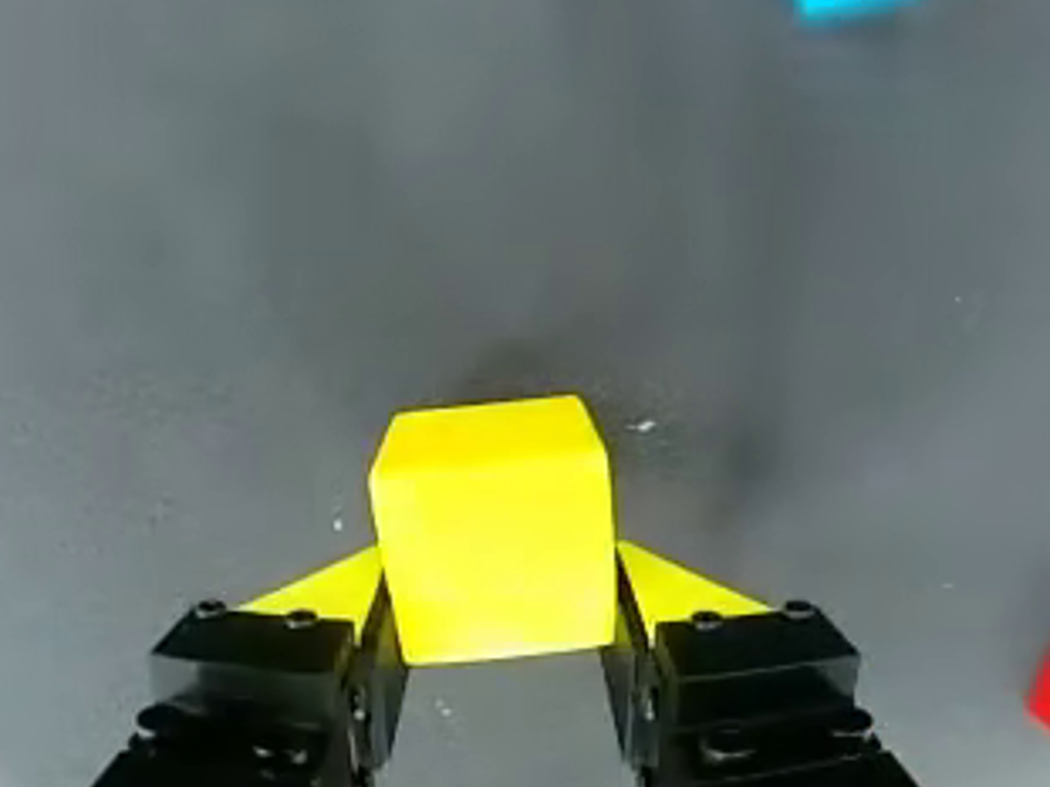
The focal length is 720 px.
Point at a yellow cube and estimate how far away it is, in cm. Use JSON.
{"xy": [491, 494], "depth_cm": 8.5}
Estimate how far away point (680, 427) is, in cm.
13.2
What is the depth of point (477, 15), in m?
0.12
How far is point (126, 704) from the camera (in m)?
0.12
